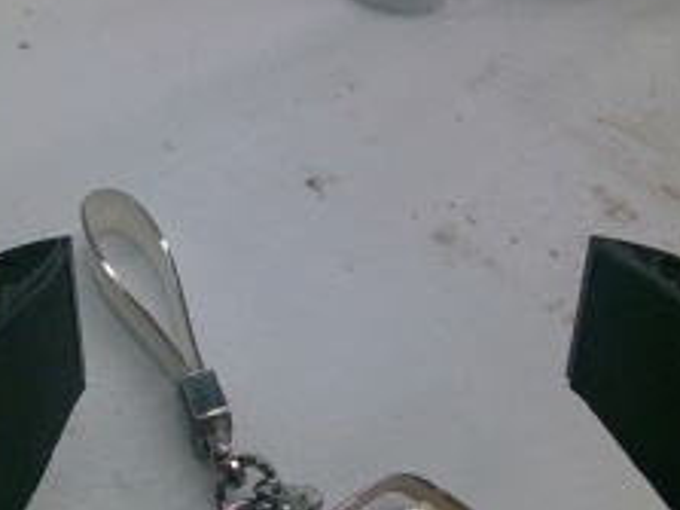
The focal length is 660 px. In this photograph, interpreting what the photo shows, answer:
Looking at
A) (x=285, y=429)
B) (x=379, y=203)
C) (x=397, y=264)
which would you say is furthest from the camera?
(x=379, y=203)

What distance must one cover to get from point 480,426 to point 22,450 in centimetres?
13.3

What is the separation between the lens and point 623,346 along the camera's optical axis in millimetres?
98

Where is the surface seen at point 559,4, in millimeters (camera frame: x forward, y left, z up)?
(408, -128, 147)

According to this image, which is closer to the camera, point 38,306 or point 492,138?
point 38,306

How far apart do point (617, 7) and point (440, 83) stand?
0.558 ft

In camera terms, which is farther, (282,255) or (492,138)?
(492,138)

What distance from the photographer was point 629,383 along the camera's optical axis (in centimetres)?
9.6

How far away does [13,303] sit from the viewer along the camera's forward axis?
0.078 meters

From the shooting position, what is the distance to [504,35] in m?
0.367

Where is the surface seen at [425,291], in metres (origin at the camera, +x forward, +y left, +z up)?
(0.217, -0.027, -0.012)

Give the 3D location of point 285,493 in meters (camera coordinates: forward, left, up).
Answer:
(0.142, 0.012, -0.052)

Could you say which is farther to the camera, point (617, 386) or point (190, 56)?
point (190, 56)

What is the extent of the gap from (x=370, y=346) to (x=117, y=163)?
0.118 m

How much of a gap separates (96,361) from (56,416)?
93mm

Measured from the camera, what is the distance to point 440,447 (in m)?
0.176

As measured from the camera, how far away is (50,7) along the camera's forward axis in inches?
12.60

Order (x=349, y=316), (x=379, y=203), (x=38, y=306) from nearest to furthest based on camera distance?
1. (x=38, y=306)
2. (x=349, y=316)
3. (x=379, y=203)

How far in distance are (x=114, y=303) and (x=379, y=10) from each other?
250 mm

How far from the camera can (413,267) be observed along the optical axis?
0.735ft

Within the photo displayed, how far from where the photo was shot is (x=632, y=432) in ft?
0.315

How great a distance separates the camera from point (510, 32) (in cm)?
37.0

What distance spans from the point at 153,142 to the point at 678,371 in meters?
0.209
